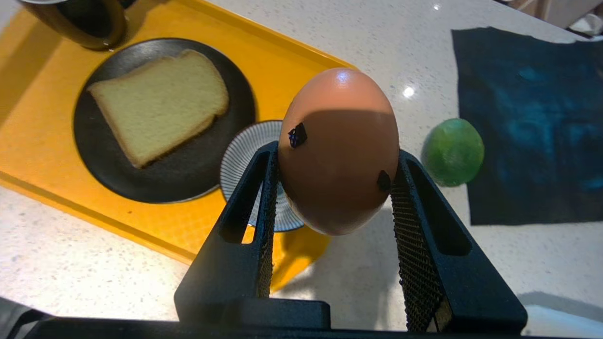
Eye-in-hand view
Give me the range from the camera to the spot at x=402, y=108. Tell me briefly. 411 millimetres.
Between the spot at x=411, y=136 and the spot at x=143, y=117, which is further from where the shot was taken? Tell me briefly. Probably the spot at x=411, y=136.
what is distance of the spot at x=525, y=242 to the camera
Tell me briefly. Roughly 390 millimetres.
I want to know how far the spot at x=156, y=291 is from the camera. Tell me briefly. The spot at x=156, y=291 sits about 338 millimetres away.
